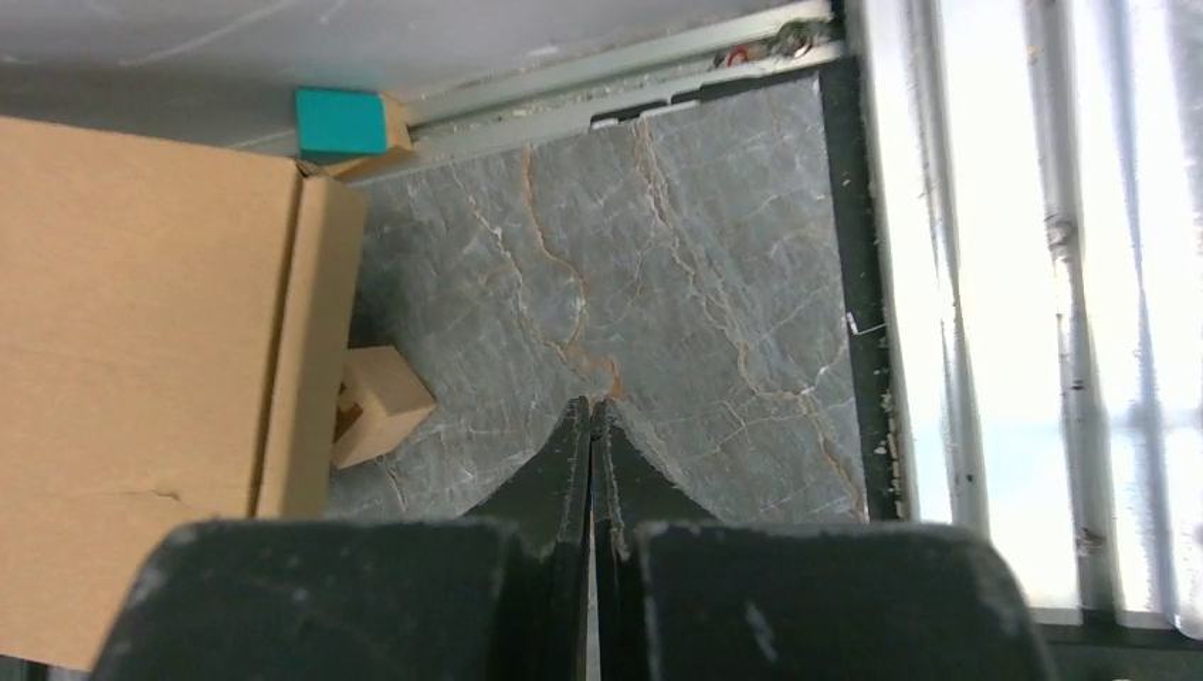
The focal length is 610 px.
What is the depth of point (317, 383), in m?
0.154
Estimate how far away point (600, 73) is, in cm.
25.3
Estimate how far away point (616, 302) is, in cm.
20.6
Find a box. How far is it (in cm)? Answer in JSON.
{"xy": [386, 403], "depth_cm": 20.6}
